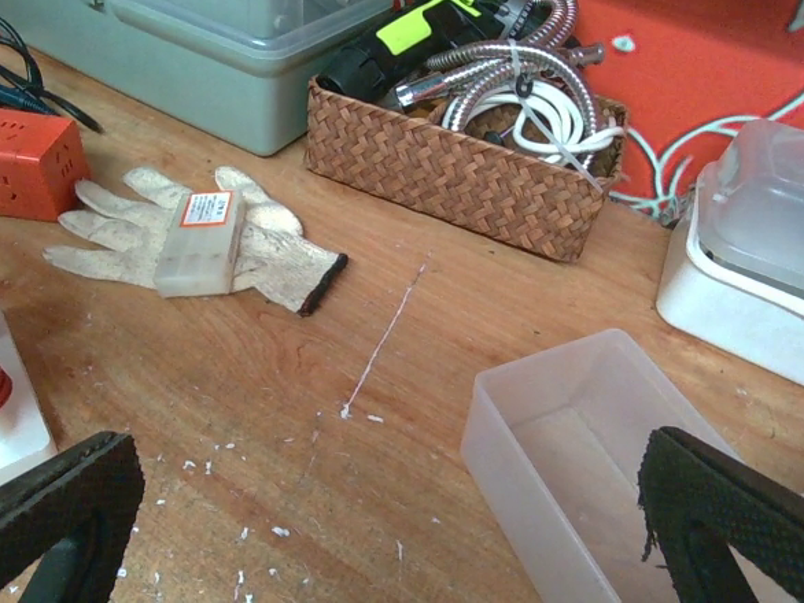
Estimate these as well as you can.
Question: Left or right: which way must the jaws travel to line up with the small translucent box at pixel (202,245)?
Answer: Easy: left.

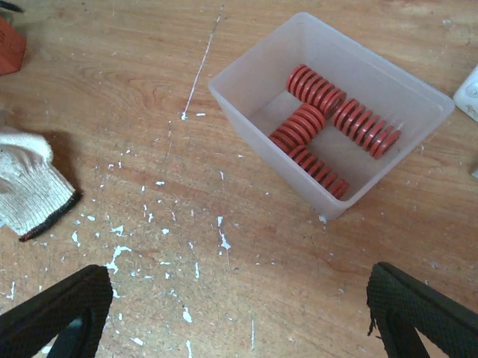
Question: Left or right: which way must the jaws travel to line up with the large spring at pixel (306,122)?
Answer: Easy: right.

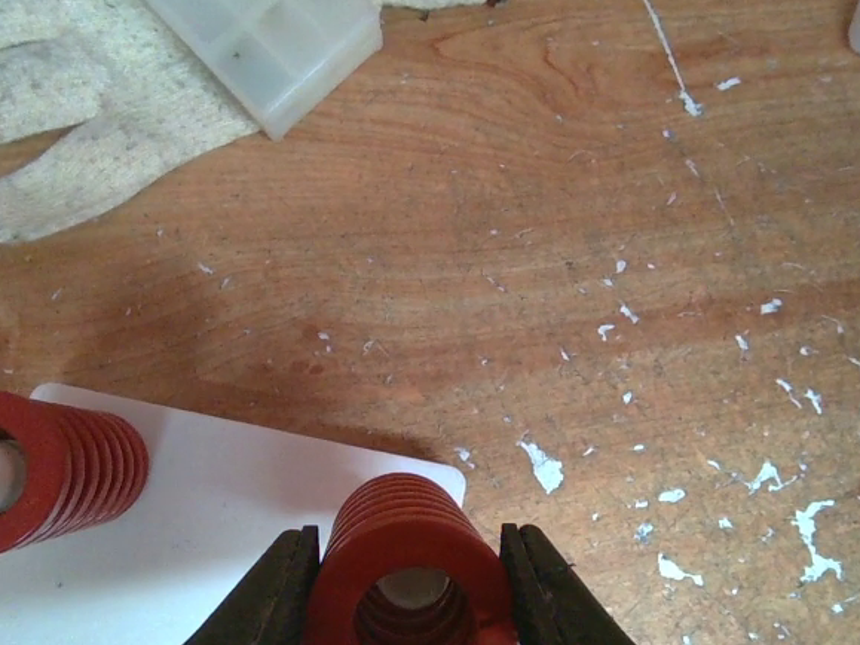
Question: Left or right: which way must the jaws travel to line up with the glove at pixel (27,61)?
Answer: Easy: left.

